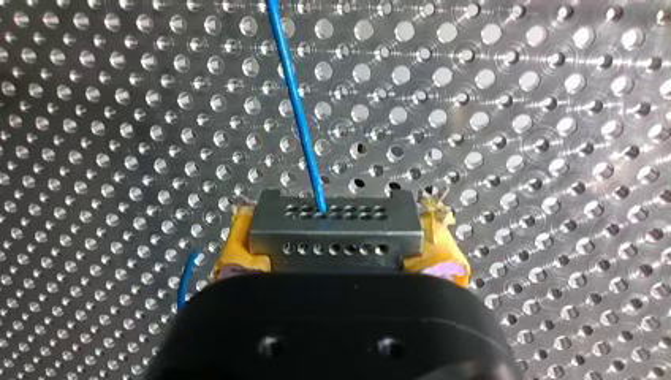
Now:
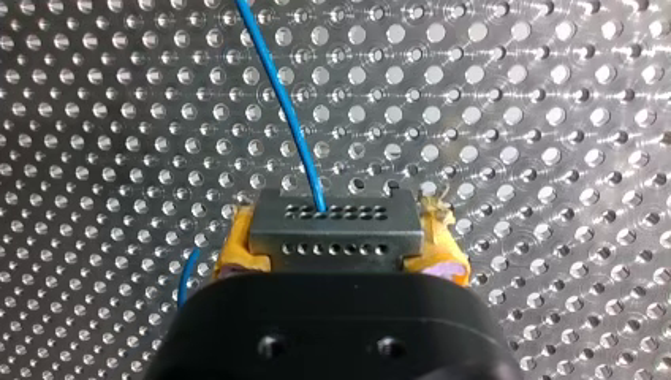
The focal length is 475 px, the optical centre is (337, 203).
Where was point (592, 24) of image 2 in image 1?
[613, 32]
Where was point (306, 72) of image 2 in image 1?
[308, 66]
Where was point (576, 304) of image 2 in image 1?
[572, 313]
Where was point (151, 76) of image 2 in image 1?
[145, 62]
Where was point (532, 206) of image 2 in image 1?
[535, 215]
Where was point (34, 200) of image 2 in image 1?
[26, 181]
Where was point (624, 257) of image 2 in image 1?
[623, 270]
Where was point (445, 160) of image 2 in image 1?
[449, 165]
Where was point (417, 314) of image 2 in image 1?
on the gripper
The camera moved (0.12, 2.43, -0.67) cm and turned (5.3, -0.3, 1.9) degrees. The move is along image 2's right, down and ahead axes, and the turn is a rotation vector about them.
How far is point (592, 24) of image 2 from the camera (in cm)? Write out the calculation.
In image 1: (613, 32)
Lens distortion: small
Corrected for the turn = (613, 32) rotated by (-5.3, 0.3, -1.9) degrees = (603, 71)
Shift in y = 71 - 24 = 47 px
Pixels from centre = 71 - 203 = -132 px
Depth = (focal length * move down - pixels from centre * move ahead) / shift = (475 * 2.43 - (-132) * (-0.67)) / 47 = (1154.25 - 88.44) / 47 = 1065.81 / 47 = 22.7 cm
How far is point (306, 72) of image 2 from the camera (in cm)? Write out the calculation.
In image 1: (308, 66)
Lens distortion: small
Corrected for the turn = (308, 66) rotated by (-5.3, 0.3, -1.9) degrees = (307, 113)
Shift in y = 113 - 72 = 41 px
Pixels from centre = 113 - 203 = -90 px
Depth = (focal length * move down - pixels from centre * move ahead) / shift = (475 * 2.43 - (-90) * (-0.67)) / 41 = (1154.25 - 60.3) / 41 = 1093.95 / 41 = 26.7 cm
